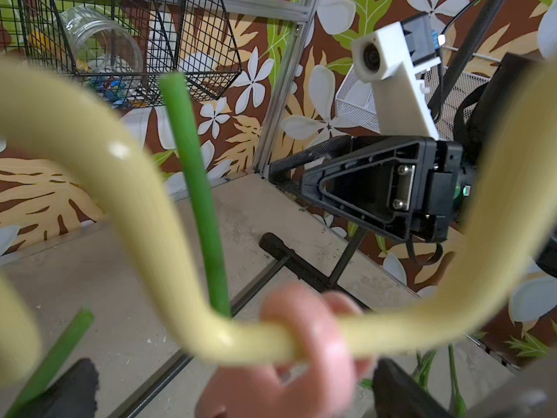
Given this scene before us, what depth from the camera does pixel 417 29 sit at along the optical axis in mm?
229

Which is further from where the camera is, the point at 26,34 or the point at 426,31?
the point at 26,34

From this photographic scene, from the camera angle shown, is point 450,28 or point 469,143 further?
point 450,28

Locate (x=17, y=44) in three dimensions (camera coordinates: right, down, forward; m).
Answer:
(-0.321, -0.188, 0.342)

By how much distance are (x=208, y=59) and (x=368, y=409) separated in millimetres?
611

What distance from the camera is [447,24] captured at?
58.9 cm

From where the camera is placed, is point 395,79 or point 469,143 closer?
point 395,79

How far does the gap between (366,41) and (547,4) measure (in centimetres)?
46.9

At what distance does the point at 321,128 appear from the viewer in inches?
31.81

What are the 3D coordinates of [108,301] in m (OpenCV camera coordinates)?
(-0.263, 0.132, 0.458)

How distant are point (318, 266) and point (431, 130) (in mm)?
468

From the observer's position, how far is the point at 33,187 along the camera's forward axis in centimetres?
45.5

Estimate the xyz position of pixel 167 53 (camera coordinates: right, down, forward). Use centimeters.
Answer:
(-18.9, -24.4, 50.3)

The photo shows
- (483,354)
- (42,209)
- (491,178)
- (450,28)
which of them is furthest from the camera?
(483,354)

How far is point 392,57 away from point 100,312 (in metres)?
0.47

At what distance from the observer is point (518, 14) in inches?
21.20

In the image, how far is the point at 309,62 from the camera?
77.6 centimetres

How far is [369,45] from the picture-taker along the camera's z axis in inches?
9.27

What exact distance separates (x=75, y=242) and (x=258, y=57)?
0.52 m

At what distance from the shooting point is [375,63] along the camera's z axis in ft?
0.79

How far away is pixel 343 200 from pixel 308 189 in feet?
0.08

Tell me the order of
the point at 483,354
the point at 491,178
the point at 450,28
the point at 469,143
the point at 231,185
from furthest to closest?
1. the point at 231,185
2. the point at 483,354
3. the point at 450,28
4. the point at 469,143
5. the point at 491,178

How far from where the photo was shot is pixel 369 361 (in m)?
0.09
